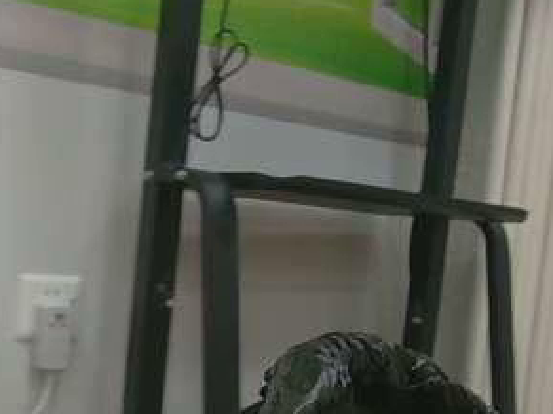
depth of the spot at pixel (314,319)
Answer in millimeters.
Depth: 1250 mm.

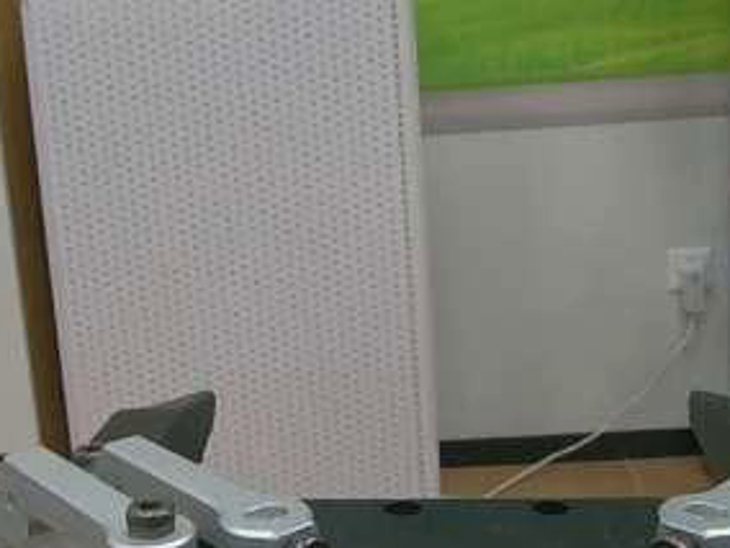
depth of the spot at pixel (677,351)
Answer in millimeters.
Depth: 2039 mm.

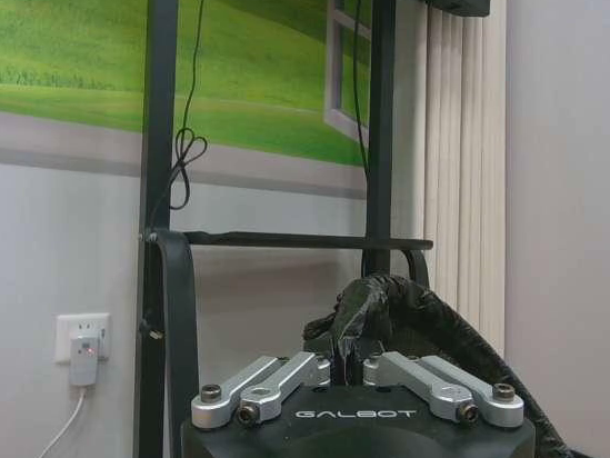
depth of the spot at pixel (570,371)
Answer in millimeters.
Depth: 1110 mm.

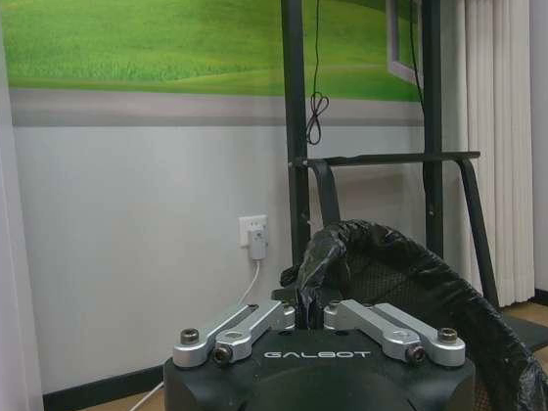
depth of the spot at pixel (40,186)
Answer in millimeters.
Depth: 896 mm.

